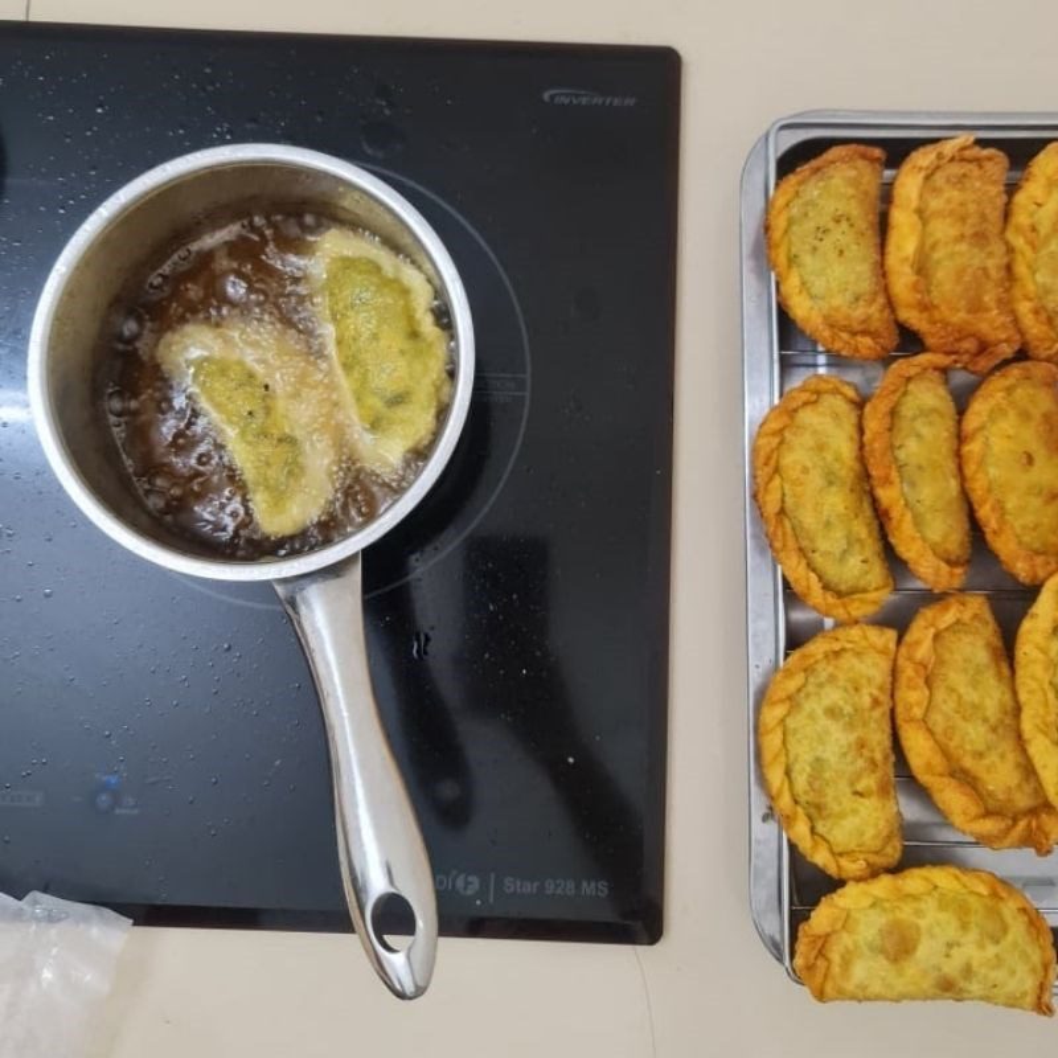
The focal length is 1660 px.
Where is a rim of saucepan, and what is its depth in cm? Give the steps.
Pixel: (123, 206)
Opposite edges: (72, 496), (429, 226)
Size in the image = √((429 − 72)² + (496 − 226)²) = 448 px
Real size ≈ 17.1 cm
Depth = focal length × real size / size in the image = 1660 × 17.1 / 448 = 63.4 cm
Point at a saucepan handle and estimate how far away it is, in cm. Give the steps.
Pixel: (363, 778)
Opposite edges: (319, 575), (414, 996)
Size in the image = √((414 − 319)² + (996 − 575)²) = 432 px
Real size ≈ 15.9 cm
Depth = focal length × real size / size in the image = 1660 × 15.9 / 432 = 61.1 cm
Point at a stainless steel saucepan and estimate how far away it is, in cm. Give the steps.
Pixel: (307, 574)
Opposite edges: (168, 164), (419, 991)
Size in the image = √((419 − 168)² + (991 − 164)²) = 864 px
Real size ≈ 33.1 cm
Depth = focal length × real size / size in the image = 1660 × 33.1 / 864 = 63.6 cm
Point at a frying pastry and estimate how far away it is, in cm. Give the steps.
Pixel: (836, 751)
Opposite edges: (831, 632), (841, 876)
Size in the image = √((841 − 831)² + (876 − 632)²) = 244 px
Real size ≈ 10.6 cm
Depth = focal length × real size / size in the image = 1660 × 10.6 / 244 = 72.1 cm
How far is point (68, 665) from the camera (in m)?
0.733
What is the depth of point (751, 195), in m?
0.749
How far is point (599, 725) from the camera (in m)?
0.732
